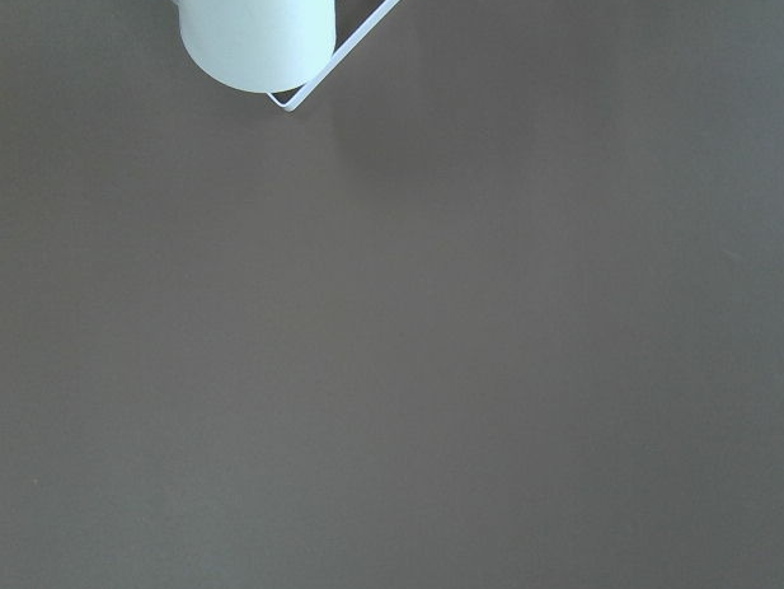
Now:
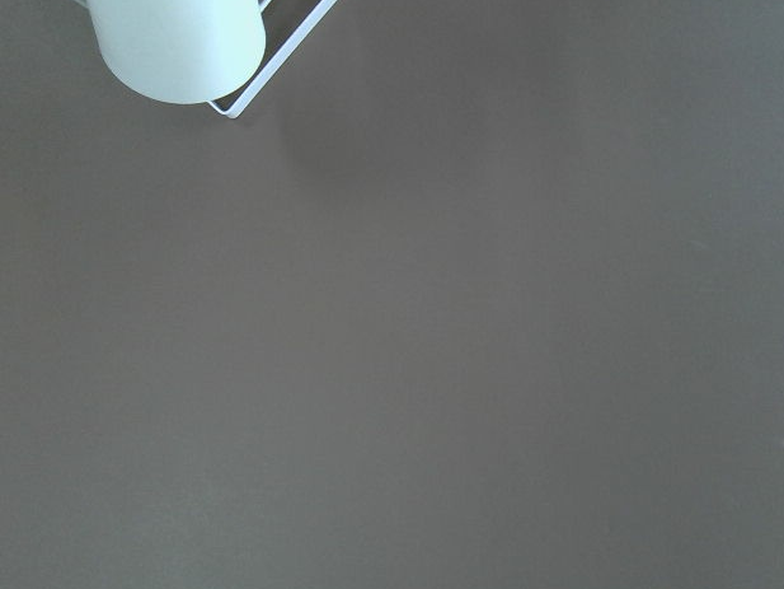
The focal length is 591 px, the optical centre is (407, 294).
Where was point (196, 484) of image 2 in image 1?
[207, 483]
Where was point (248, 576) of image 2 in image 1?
[253, 571]
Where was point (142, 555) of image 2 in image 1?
[156, 550]
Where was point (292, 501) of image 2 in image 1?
[295, 501]
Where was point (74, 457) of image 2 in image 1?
[96, 457]
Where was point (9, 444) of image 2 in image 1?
[37, 445]
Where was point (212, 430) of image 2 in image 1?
[224, 434]
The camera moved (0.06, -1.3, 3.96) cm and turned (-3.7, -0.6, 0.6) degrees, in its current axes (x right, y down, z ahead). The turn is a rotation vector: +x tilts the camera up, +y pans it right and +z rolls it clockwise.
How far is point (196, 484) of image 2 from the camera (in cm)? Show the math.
Same point in image 1: (207, 483)
Lens distortion: small
Corrected for the turn = (207, 483) rotated by (3.7, 0.6, -0.6) degrees = (219, 443)
Parallax in y = 443 - 484 = -41 px
Pixels from centre = 443 - 294 = 149 px
Depth = (focal length * move down - pixels from centre * move ahead) / parallax = (591 * (-1.3) - 149 * 3.96) / (-41) = (-768.3 - 590.04) / (-41) = -1358.34 / (-41) = 33.1 cm
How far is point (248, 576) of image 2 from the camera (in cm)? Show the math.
Same point in image 1: (253, 571)
Lens distortion: small
Corrected for the turn = (253, 571) rotated by (3.7, 0.6, -0.6) degrees = (266, 527)
Parallax in y = 527 - 576 = -49 px
Pixels from centre = 527 - 294 = 233 px
Depth = (focal length * move down - pixels from centre * move ahead) / parallax = (591 * (-1.3) - 233 * 3.96) / (-49) = (-768.3 - 922.68) / (-49) = -1690.98 / (-49) = 34.5 cm
